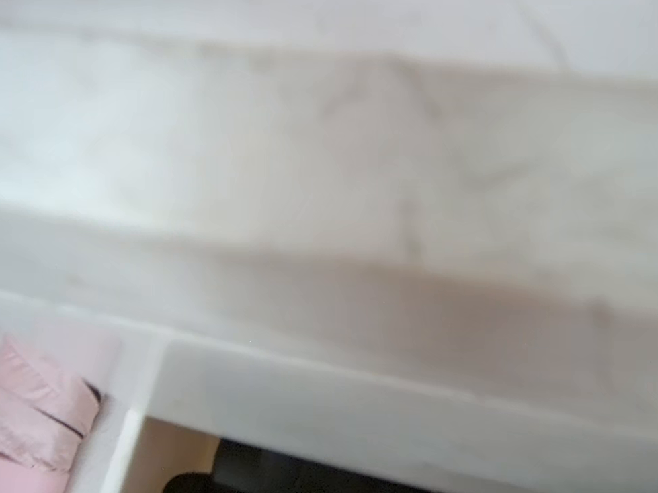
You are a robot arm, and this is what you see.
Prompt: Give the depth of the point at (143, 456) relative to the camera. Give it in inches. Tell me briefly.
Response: The depth of the point at (143, 456) is 4.6in.

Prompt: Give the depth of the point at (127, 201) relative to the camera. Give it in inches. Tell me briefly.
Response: The depth of the point at (127, 201) is 1.5in.

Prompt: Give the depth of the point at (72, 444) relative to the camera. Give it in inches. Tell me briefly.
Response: The depth of the point at (72, 444) is 9.5in.

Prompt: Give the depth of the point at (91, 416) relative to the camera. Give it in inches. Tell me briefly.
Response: The depth of the point at (91, 416) is 10.0in.

